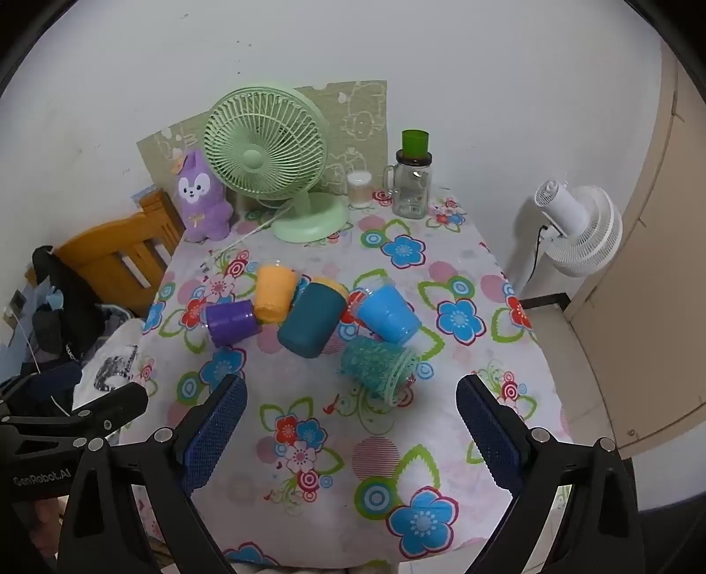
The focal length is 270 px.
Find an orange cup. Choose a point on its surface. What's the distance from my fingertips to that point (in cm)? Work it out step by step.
Where the fingertips would meet: pixel (353, 377), depth ≈ 12.9 cm
Orange cup: pixel (274, 292), depth ≈ 39.4 cm
Forward = object depth − fingertip depth = 39.4 − 12.9 = 26.5 cm
Right of the fingertips ≈ -11.4 cm
Down from the fingertips ≈ -5.0 cm
Straight-line distance = √(forward² + right² + down²) = √(26.5² + (-11.4)² + (-5.0)²) = 29.3 cm
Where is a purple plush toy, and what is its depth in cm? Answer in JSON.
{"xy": [200, 194], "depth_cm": 49.8}
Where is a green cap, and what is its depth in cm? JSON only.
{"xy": [415, 143], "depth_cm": 43.2}
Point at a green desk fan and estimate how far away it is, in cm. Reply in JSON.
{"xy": [269, 152], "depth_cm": 34.1}
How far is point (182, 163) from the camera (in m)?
0.47
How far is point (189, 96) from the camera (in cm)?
37.9
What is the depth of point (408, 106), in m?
0.48
